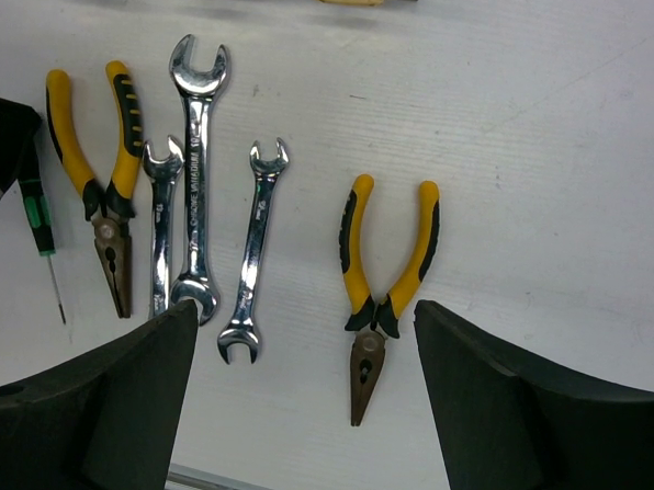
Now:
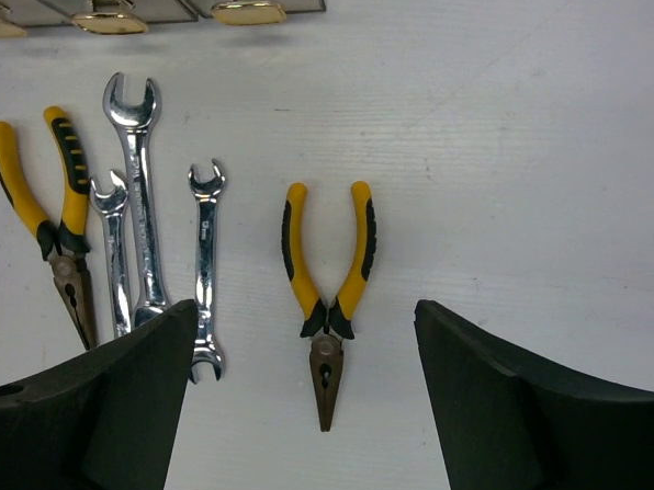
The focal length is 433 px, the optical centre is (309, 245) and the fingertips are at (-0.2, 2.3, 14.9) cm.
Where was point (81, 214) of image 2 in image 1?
[132, 177]
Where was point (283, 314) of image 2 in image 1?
[330, 304]
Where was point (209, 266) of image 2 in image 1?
[259, 247]
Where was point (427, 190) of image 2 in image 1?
[494, 198]
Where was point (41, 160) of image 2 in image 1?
[96, 116]
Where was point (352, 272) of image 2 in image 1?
[408, 272]
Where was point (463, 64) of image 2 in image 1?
[551, 74]
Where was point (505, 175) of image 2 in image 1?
[575, 193]
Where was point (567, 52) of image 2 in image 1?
out of view
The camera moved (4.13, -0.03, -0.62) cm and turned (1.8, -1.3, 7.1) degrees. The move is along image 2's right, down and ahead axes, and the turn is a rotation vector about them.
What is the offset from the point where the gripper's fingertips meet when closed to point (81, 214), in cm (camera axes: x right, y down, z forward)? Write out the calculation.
Match in image 1: (132, 177)
Lens distortion: small
With the camera's turn undone = (132, 177) rotated by (-1.8, 1.3, -7.1) degrees = (138, 213)
Disparity in x = 138 - 81 = 57 px
Pixels from centre = 138 - 309 = -171 px
Depth = (focal length · move right - pixels from centre · move ahead) / disparity = (433 · 4.13 - (-171) · (-0.62)) / 57 = (1788.29 - 106.02) / 57 = 1682.27 / 57 = 29.5 cm
Right of the camera = (x - centre x) · depth / focal length = (81 - 309) · 29.5 / 433 = -15.5 cm
Down from the camera = (y - centre y) · depth / focal length = (214 - 245) · 29.5 / 433 = -2.1 cm
Offset = (right, down, depth) - fingertips = (-15.5, -2.1, 29.5) - (-0.2, 2.3, 14.9) = (-15.3, -4.4, 14.6) cm
Would closing now pinch that exact spot? no
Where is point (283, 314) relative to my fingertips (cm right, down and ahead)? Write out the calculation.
Match in image 1: (330, 304)
Lens distortion: small
With the camera's turn undone = (330, 304) rotated by (-1.8, 1.3, -7.1) degrees = (348, 314)
Disparity in x = 348 - 283 = 65 px
Pixels from centre = 348 - 309 = 39 px
Depth = (focal length · move right - pixels from centre · move ahead) / disparity = (433 · 4.13 - 39 · (-0.62)) / 65 = (1788.29 - (-24.18)) / 65 = 1812.47 / 65 = 27.9 cm
Right of the camera = (x - centre x) · depth / focal length = (283 - 309) · 27.9 / 433 = -1.7 cm
Down from the camera = (y - centre y) · depth / focal length = (314 - 245) · 27.9 / 433 = 4.4 cm
Offset = (right, down, depth) - fingertips = (-1.7, 4.4, 27.9) - (-0.2, 2.3, 14.9) = (-1.5, 2.1, 13.0) cm
Would closing now pinch that exact spot? no
